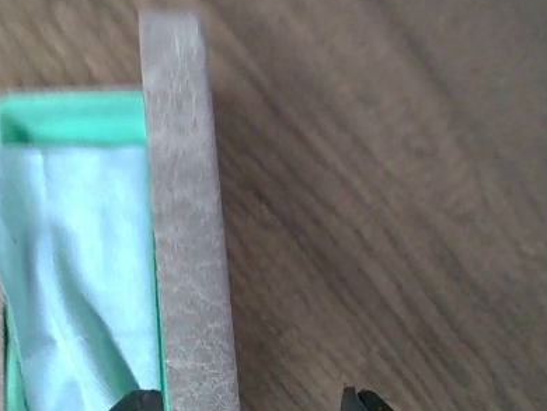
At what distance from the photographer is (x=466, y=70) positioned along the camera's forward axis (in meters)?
0.256

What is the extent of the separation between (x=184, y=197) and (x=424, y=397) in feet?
0.498

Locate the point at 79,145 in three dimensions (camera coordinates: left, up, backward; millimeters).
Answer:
(75, 23, -206)

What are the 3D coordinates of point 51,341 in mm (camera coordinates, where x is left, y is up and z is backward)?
(83, -51, -198)

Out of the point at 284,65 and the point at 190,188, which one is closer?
the point at 190,188

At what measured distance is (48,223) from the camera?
0.202m

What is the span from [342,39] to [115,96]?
103 millimetres

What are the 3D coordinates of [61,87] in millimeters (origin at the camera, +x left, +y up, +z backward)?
(85, 47, -217)

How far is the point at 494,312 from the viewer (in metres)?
0.242

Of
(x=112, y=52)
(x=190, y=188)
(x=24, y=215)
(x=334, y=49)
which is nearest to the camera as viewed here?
(x=190, y=188)

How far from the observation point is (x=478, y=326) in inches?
9.44

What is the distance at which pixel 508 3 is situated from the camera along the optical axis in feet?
0.872

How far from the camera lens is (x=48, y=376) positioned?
0.198 meters

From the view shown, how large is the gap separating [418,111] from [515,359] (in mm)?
117

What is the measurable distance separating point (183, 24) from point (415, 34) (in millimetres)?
145

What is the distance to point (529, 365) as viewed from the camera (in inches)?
9.53

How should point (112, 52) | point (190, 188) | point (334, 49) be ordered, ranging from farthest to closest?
point (334, 49), point (112, 52), point (190, 188)

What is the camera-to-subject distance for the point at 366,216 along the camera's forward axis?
0.774ft

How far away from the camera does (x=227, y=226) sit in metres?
0.223

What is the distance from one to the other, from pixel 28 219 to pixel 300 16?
0.142m

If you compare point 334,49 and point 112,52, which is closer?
point 112,52

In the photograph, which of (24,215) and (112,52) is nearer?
(24,215)

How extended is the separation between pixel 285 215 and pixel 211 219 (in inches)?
3.74
